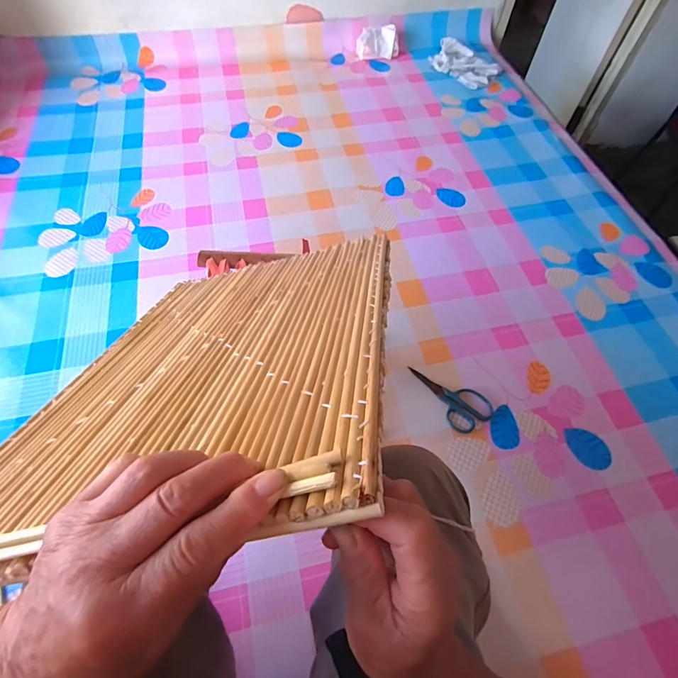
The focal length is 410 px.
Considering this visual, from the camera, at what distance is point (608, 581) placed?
651 millimetres

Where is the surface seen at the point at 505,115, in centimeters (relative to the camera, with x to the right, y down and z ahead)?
(51.3, -68.8, 125.3)

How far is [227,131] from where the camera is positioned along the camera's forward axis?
47.39 inches

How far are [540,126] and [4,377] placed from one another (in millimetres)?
1521

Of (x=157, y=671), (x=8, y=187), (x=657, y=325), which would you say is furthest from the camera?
(x=8, y=187)

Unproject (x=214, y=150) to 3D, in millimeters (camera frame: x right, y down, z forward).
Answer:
(-357, -540, 1165)

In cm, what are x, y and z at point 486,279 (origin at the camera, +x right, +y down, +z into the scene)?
(34.6, -13.9, 95.6)

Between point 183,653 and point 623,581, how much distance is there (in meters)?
0.668

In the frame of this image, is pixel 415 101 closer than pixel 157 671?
No

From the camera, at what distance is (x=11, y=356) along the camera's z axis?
82.5cm

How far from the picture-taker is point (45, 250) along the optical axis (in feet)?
3.164

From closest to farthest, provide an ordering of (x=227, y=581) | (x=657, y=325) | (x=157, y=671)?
1. (x=157, y=671)
2. (x=227, y=581)
3. (x=657, y=325)

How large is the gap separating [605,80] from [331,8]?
1.219m

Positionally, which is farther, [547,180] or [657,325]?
[547,180]

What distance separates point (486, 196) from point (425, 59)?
659 millimetres

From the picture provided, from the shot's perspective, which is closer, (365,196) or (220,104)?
(365,196)

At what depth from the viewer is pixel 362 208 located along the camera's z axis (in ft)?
3.533

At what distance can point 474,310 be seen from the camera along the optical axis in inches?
36.07

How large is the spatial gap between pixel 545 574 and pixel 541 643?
96 mm

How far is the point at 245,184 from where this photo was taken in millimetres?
1099

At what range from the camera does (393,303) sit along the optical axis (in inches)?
36.09

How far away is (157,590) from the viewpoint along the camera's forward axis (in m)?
0.159

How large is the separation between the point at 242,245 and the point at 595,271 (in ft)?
2.772
